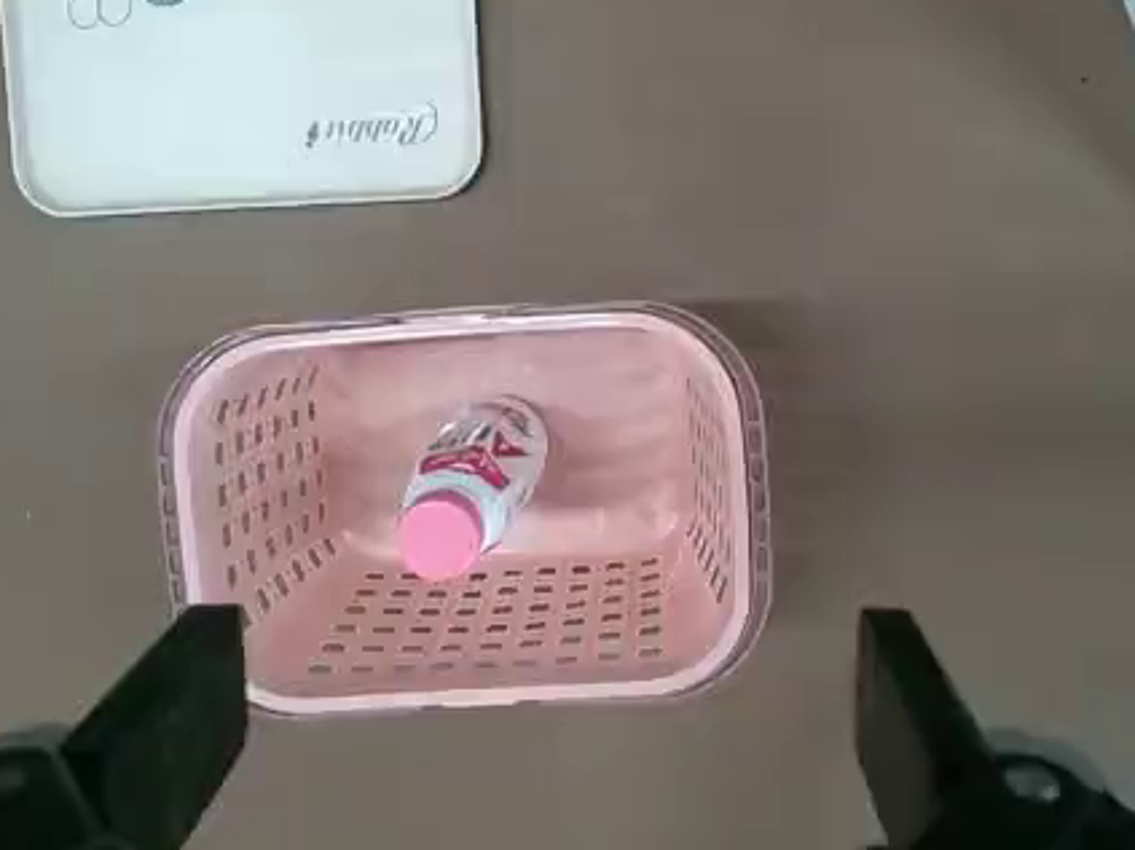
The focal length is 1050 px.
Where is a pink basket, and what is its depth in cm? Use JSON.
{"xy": [623, 591], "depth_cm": 62.2}
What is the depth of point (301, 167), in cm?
67.2
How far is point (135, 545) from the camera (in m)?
0.69
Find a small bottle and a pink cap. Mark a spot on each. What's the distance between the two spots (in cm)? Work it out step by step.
Small bottle: pixel (476, 478), depth ≈ 50.8 cm
Pink cap: pixel (438, 526), depth ≈ 47.8 cm
Difference in the image plane ≈ 2.1 cm
Depth difference = 50.8 − 47.8 = 3.0 cm
Straight-line distance = √(difference in the image plane² + depth difference²) = √(2.1² + 3.0²) = 3.7 cm
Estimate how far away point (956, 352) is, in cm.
66.9
